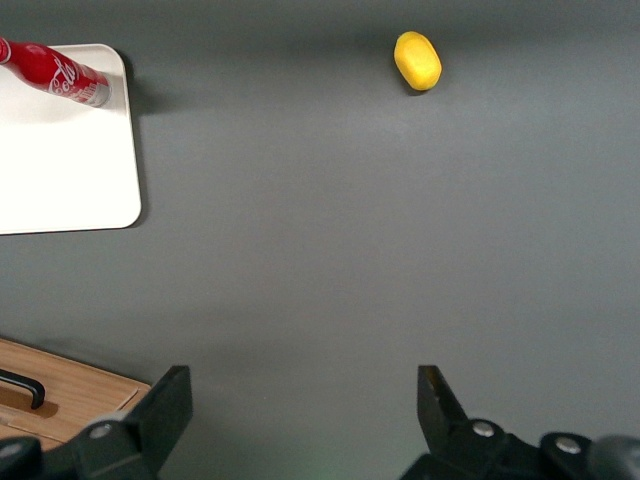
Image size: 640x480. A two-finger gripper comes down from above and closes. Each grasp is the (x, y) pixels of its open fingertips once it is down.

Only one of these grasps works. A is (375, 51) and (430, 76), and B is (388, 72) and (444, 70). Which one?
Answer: B

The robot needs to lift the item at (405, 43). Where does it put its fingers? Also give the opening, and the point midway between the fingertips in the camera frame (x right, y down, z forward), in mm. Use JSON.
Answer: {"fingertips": [[388, 72], [440, 55]], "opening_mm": 80, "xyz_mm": [132, -259, 562]}

